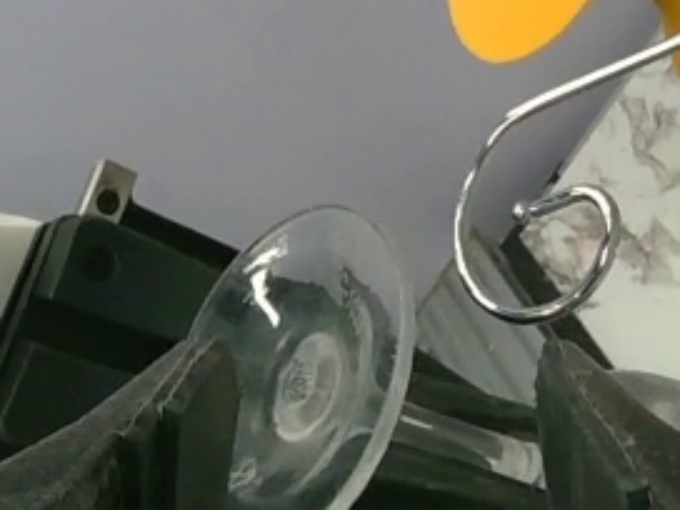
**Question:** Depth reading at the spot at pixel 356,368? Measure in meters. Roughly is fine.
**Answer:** 0.17

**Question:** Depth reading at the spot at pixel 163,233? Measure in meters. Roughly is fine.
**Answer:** 0.26

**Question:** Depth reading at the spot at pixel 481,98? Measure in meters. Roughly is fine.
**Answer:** 0.75

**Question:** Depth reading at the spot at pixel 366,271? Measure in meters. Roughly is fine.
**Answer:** 0.17

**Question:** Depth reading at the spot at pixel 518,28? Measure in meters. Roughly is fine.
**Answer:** 0.26

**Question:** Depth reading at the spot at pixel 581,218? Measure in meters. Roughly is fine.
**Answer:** 0.71

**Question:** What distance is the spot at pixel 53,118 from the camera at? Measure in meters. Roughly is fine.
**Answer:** 0.68

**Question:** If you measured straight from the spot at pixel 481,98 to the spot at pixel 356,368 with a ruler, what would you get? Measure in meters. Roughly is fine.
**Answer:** 0.60

